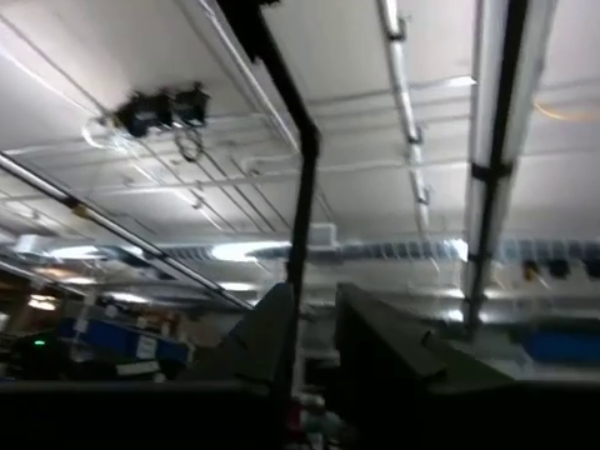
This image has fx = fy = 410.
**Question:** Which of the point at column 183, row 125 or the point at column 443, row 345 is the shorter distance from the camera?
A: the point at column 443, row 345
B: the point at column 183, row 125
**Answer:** A

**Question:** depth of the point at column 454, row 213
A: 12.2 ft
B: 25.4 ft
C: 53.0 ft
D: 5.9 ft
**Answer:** A

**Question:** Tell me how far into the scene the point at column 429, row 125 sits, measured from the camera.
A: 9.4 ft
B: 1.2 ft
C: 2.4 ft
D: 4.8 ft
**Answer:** A

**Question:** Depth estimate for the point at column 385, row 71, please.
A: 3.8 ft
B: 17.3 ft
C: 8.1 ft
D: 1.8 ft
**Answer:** C

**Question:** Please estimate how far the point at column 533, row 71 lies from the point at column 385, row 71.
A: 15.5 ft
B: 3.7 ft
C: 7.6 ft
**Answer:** B

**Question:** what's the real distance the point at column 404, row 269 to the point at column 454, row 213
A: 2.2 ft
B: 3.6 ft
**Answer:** B

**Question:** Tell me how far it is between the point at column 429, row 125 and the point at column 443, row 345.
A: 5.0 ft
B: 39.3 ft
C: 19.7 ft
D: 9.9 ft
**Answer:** D

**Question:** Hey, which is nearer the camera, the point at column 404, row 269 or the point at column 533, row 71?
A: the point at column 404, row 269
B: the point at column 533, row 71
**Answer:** B

